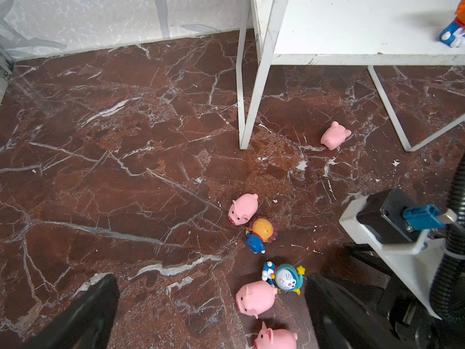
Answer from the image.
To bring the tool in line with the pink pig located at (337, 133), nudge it right.
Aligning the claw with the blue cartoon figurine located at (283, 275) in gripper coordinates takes 3.5 inches to the right and 4.9 inches down.
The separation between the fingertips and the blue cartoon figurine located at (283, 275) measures 7.2 inches.
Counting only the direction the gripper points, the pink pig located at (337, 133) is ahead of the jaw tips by 10.0 inches.
